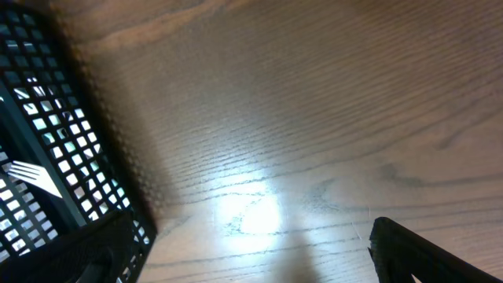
- the black basket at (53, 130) ahead of fingertips along the gripper's pointing direction: 11 cm
- gap fingertips the fork: 29 cm
- left/right shift for the black basket: Left by 16 cm
